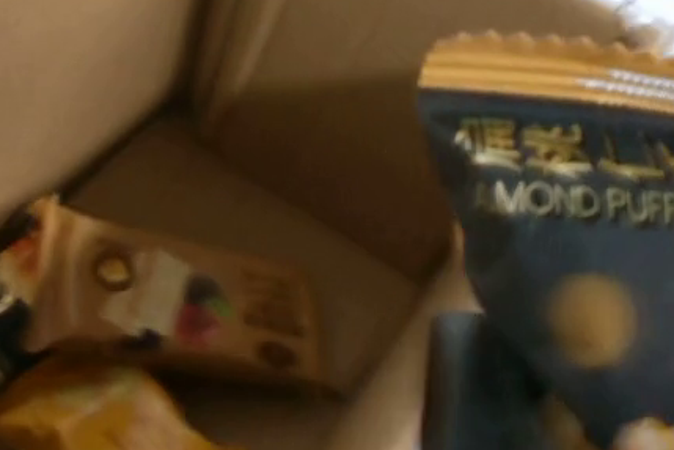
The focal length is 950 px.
How far into the scene is the brown packet at (x=139, y=296), counting from the camera? Answer: 421 mm.
